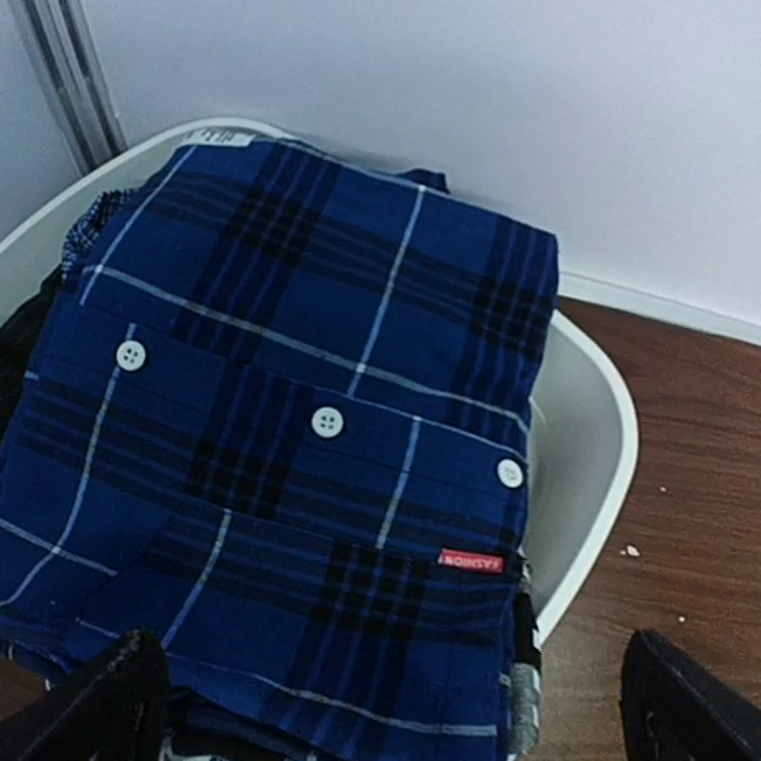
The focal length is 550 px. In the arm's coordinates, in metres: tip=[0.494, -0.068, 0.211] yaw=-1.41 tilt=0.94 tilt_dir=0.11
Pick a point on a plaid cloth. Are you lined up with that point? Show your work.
Plaid cloth: at (287, 282)
Spot straight below the gripper: (372, 667)
Error right in the image ≈ -0.041 m
Error up in the image ≈ 0.158 m
Image right, in the arm's axes = (cos(yaw), sin(yaw)) = (cos(-1.41), sin(-1.41)) = (0.160, -0.987)
Image up, in the arm's axes = (-sin(yaw), cos(yaw)) = (0.987, 0.160)
Move = error right × image right + error up × image up = -0.041 × (0.160, -0.987) + 0.158 × (0.987, 0.160) = (0.149, 0.066) m
Target = tip + move = (0.494, -0.068) + (0.149, 0.066) = (0.643, -0.002) m
Distance to move = √(0.149² + 0.066²) = 0.163 m
Lined up (within 0.02 m)? 0.163 ≥ 0.02, so no
